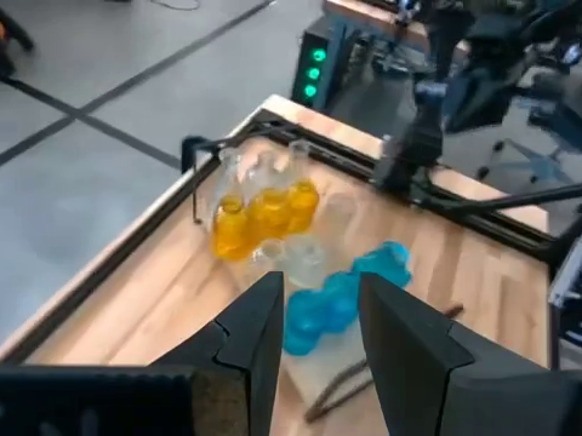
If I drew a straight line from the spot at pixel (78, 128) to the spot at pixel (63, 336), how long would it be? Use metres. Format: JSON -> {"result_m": 1.86}
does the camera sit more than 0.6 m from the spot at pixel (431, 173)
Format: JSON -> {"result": true}
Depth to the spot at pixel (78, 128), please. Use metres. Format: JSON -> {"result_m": 2.10}
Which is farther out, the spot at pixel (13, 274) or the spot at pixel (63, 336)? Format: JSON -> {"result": "spot at pixel (13, 274)"}
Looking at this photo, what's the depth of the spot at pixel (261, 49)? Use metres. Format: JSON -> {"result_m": 3.11}
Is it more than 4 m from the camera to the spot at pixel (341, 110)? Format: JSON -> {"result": false}
